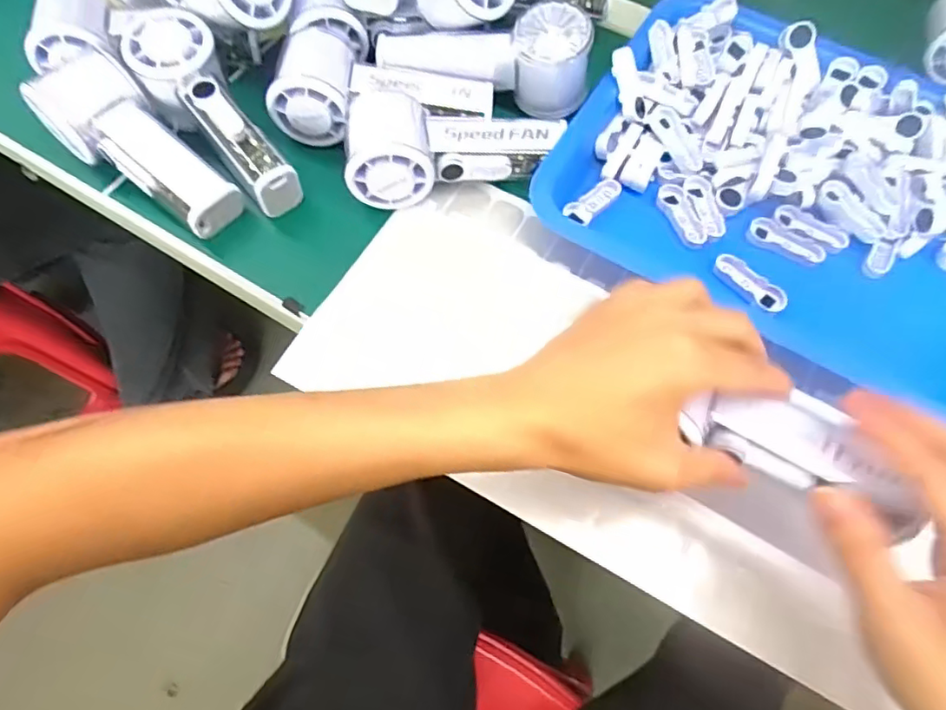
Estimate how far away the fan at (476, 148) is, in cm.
39.4
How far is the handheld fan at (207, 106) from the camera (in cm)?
39.7
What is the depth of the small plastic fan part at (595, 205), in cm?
39.6
